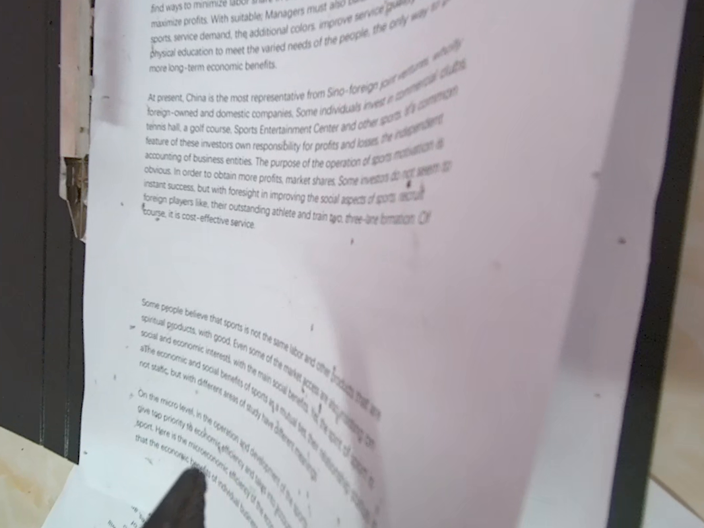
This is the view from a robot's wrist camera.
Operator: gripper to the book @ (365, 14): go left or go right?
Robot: right
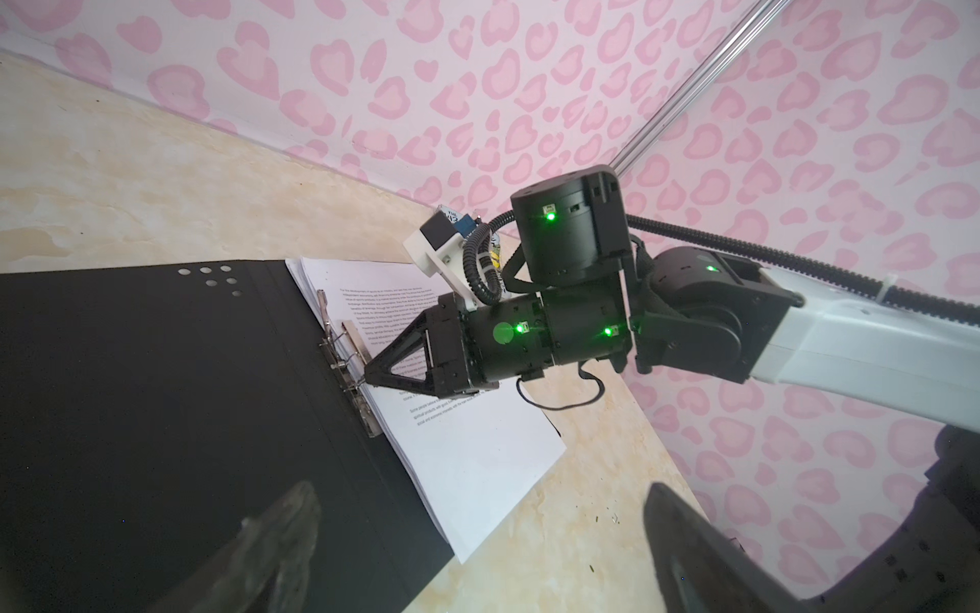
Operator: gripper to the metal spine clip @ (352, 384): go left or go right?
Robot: left
